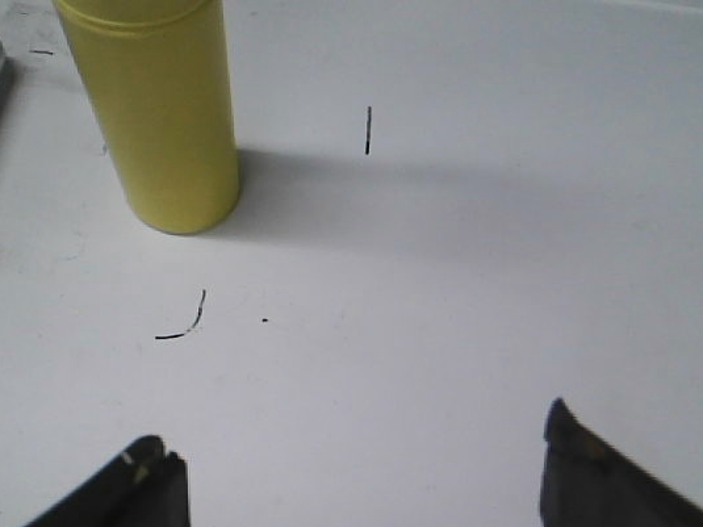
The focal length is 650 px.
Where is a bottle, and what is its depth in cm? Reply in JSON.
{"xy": [166, 112], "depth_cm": 27.9}
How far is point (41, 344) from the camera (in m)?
0.33
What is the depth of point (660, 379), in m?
0.35
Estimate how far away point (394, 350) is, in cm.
34.6
